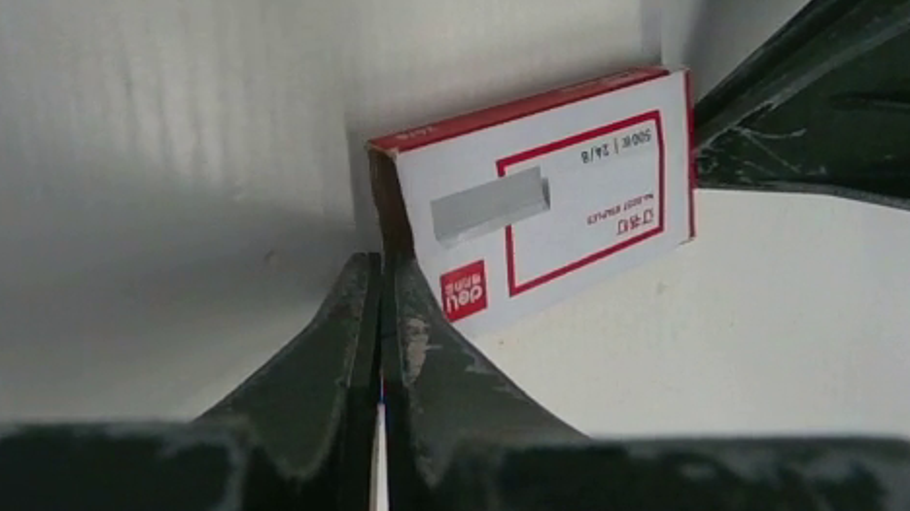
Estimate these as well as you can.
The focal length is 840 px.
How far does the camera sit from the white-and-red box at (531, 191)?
around 15.5 centimetres
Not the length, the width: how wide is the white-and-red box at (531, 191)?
around 4.0 centimetres
